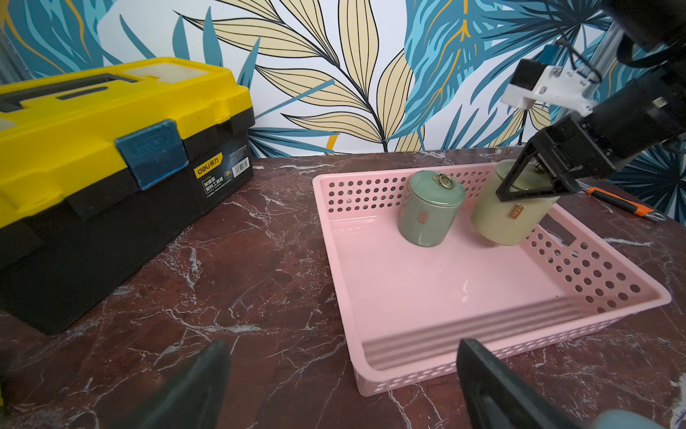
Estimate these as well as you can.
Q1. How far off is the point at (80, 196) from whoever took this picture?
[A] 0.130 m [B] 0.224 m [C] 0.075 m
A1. [B] 0.224 m

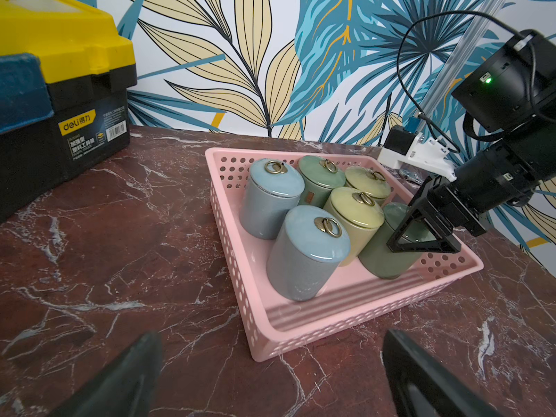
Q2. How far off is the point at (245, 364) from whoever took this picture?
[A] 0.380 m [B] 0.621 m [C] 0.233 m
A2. [C] 0.233 m

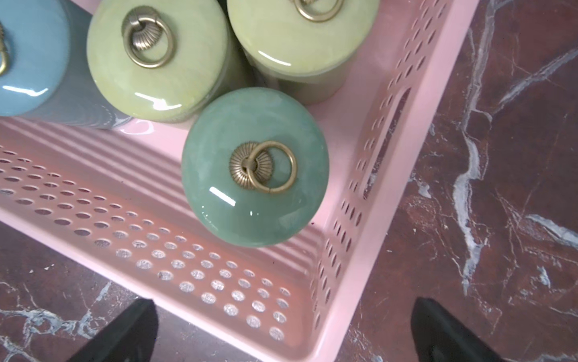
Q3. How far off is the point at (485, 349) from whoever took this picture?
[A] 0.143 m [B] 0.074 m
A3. [B] 0.074 m

